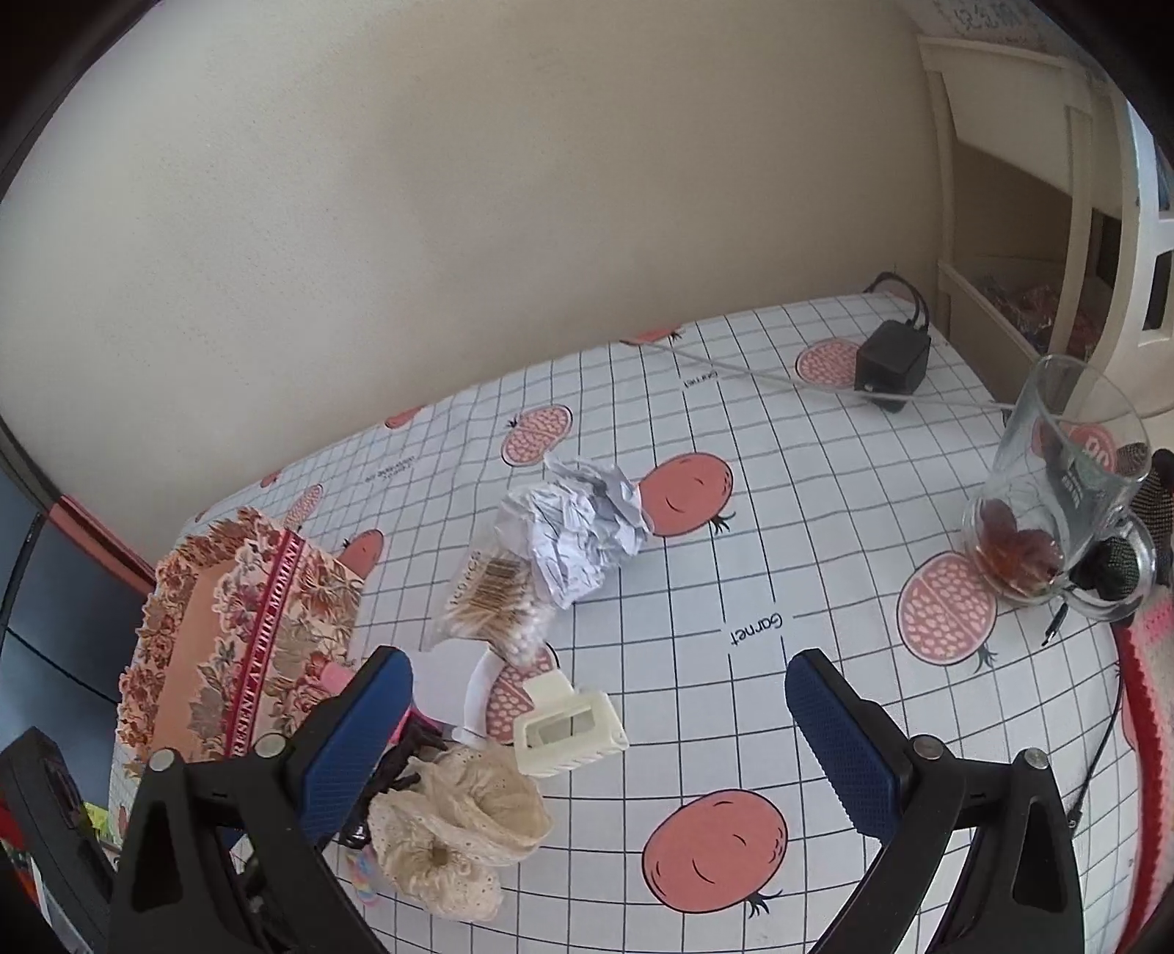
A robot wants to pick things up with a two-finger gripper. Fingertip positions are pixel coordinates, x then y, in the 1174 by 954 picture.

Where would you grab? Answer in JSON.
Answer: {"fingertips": [[852, 357], [933, 396]]}

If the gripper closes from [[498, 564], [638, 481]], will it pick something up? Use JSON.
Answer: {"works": true}

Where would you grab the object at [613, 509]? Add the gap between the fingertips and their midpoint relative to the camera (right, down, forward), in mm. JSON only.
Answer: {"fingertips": [[503, 575], [640, 481]], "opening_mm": 90, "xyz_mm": [-12, 5, 242]}

